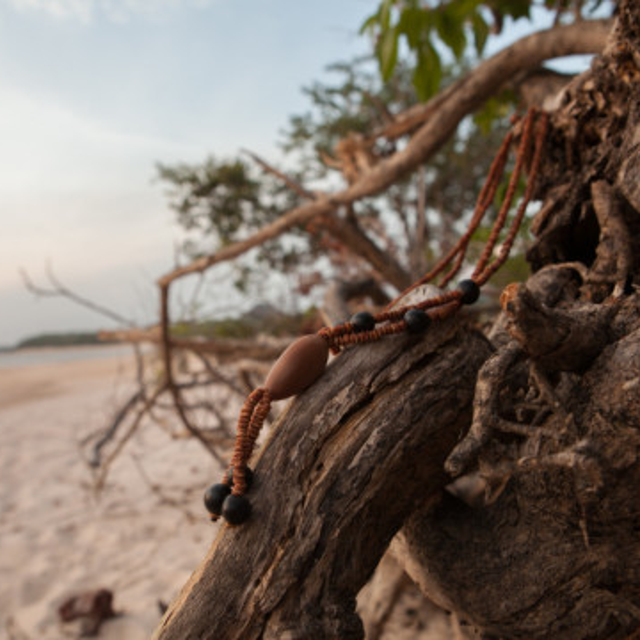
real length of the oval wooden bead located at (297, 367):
3.5 centimeters
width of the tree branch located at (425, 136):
3.8 centimeters
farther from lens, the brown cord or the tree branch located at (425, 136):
The tree branch
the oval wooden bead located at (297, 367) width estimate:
1.9 centimeters
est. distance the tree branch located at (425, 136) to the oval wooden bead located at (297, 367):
30.5 centimeters
